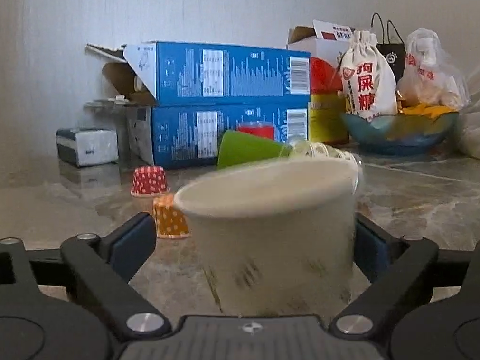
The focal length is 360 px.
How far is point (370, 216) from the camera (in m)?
0.318
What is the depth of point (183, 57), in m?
0.560
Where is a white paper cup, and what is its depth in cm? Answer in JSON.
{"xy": [271, 227], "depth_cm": 10.1}
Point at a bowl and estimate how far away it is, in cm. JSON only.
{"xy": [390, 135], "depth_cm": 60.0}
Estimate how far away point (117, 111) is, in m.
0.747
